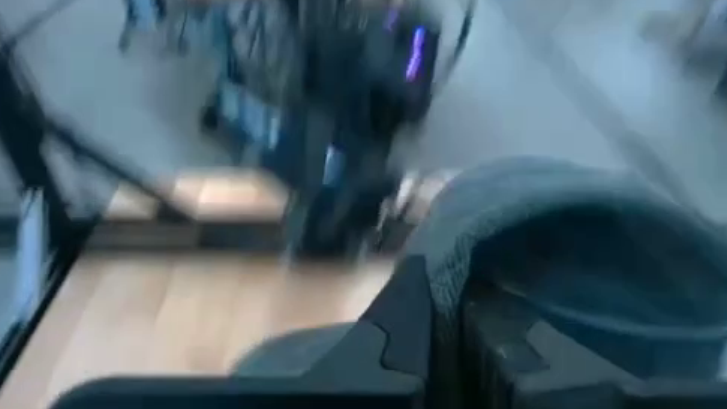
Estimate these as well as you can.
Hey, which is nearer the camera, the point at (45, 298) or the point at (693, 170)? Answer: point at (45, 298)
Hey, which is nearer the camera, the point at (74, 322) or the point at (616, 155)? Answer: point at (74, 322)
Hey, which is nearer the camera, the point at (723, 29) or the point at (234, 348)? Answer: point at (234, 348)
